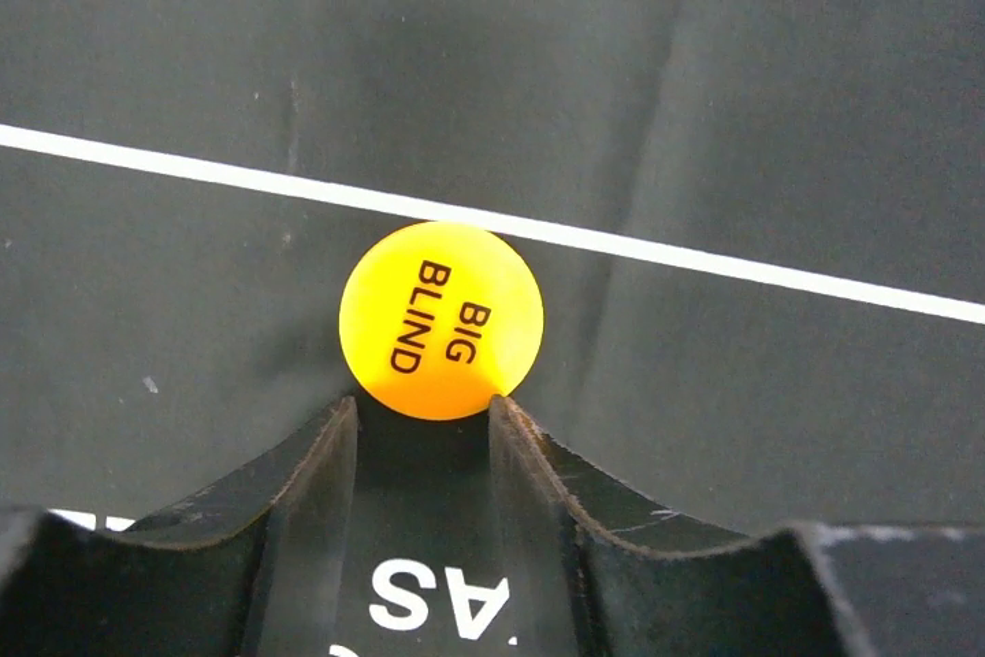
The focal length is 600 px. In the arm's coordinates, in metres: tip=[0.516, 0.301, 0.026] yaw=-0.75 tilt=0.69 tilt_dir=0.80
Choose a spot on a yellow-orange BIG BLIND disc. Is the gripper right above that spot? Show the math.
Yellow-orange BIG BLIND disc: at (443, 297)
Spot straight below the gripper: (416, 434)
Error right in the picture ≈ 0.006 m
Error up in the picture ≈ 0.036 m
Picture right, in the arm's axes = (cos(yaw), sin(yaw)) = (cos(-0.75), sin(-0.75)) = (0.732, -0.682)
Picture up, in the arm's axes = (-sin(yaw), cos(yaw)) = (0.682, 0.732)
Move = error right · picture right + error up · picture up = 0.006 · (0.732, -0.682) + 0.036 · (0.682, 0.732) = (0.029, 0.022) m
New position = tip + move = (0.516, 0.301) + (0.029, 0.022) = (0.545, 0.323) m
Length of the move = √(0.029² + 0.022²) = 0.036 m
Lined up (within 0.02 m)? 0.036 ≥ 0.02, so no
